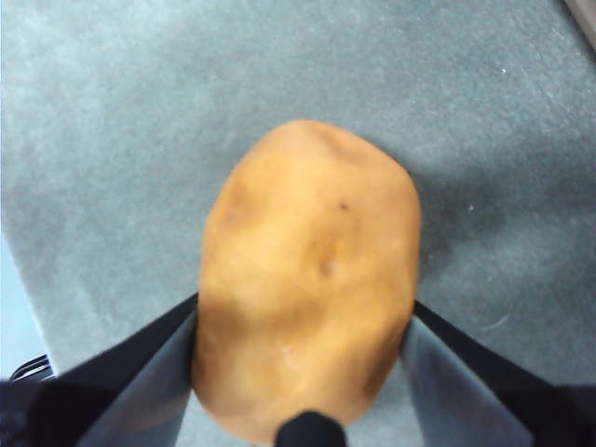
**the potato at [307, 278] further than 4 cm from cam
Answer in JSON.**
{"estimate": true}

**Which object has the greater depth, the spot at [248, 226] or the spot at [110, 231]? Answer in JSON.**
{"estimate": "spot at [110, 231]"}

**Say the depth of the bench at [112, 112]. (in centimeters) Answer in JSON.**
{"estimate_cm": 16.4}

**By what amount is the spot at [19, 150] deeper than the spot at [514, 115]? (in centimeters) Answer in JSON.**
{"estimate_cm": 2.7}

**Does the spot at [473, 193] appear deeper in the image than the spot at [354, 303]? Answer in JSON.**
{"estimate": true}

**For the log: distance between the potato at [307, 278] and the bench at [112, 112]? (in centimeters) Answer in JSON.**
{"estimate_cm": 11.9}

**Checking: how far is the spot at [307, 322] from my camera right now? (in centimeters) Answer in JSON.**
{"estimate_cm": 9.2}

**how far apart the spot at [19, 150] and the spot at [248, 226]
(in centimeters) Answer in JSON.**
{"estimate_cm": 13.0}

